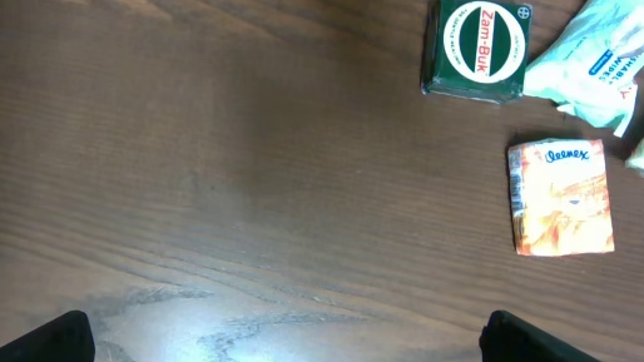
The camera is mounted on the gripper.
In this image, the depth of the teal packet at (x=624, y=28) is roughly 26.3 cm.
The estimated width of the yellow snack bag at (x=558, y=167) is 6.2 cm.
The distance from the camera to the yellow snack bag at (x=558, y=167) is 25.7 cm.
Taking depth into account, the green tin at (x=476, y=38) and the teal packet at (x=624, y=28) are 9.7 cm apart.
